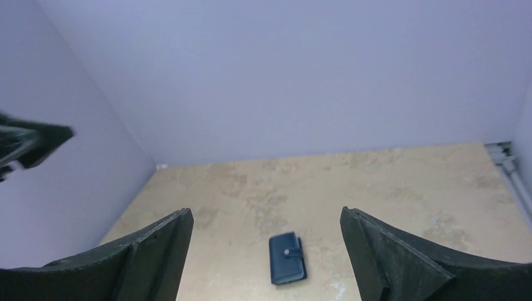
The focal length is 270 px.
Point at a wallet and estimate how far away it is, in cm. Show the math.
Pixel: (287, 261)
Edge pixels: (281, 234), (289, 282)
Size in the image = sqrt((289 - 281)**2 + (282 - 234)**2) = 49 px
Physical size ~ 10.9 cm
Distance = focal length * physical size / size in the image = 270 * 10.9 / 49 = 60.1 cm
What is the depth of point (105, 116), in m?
0.96
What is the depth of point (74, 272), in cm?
6.0
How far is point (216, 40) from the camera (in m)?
0.70
